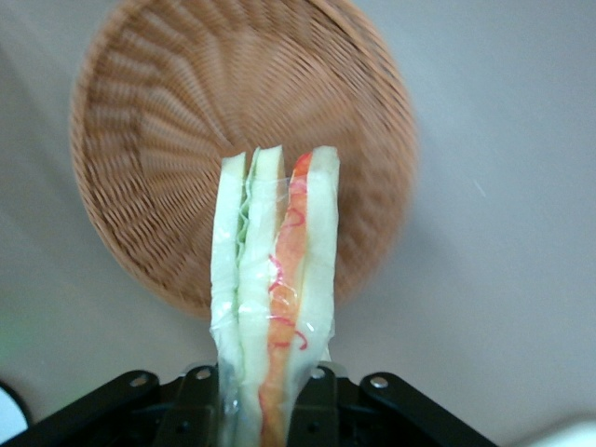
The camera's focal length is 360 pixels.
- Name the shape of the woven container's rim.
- Round
- More than 20 centimeters between the camera and the round reddish-brown wicker basket at (158, 141)? Yes or no?
- yes
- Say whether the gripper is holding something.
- Yes, it is.
- Checking: how far is the sandwich at (275, 299) from point (212, 109)? Reply in plain English.
- roughly 25.3 centimeters
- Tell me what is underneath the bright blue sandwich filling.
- The filling isn't blue; it's orange and green.
